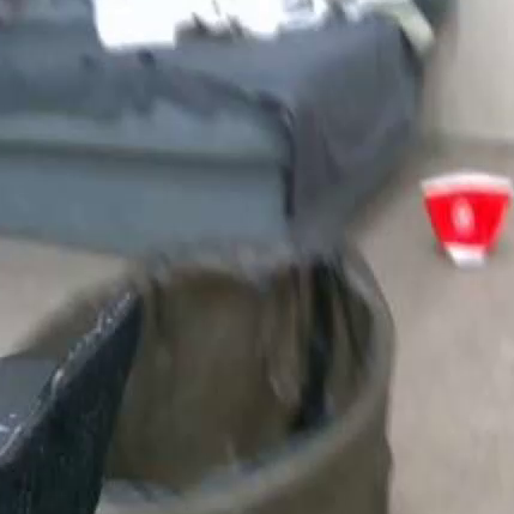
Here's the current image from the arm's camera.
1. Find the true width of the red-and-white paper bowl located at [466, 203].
126 mm
